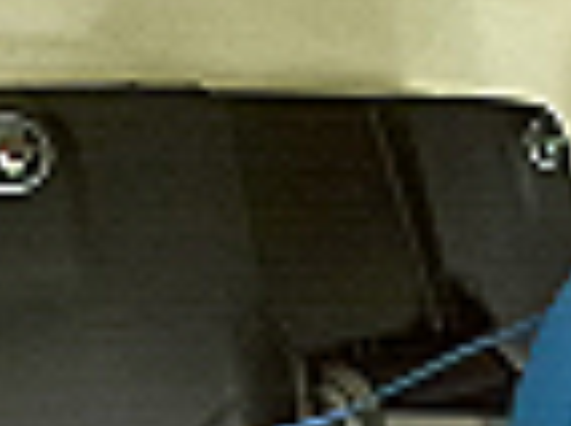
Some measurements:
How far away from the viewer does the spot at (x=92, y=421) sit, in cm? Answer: 51cm.
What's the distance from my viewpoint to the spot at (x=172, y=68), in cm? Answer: 91cm.
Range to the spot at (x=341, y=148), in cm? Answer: 71cm.
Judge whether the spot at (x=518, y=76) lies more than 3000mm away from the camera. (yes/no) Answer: No.
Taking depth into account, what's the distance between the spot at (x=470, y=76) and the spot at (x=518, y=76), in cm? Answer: 11cm.
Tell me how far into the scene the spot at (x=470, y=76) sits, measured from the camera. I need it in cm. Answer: 113cm.
